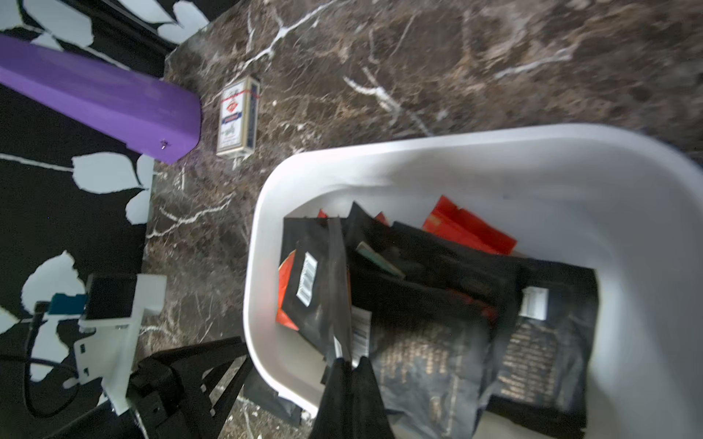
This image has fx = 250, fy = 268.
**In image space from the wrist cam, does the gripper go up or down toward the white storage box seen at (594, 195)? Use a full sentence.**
To face the white storage box head-on, the arm should shift in its camera frame up.

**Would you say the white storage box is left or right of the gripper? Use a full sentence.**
To reach the white storage box, the hand has to go right.

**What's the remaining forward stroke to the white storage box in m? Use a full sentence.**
The white storage box lies ahead of the gripper tips, along the gripper axis, by 0.066 meters.

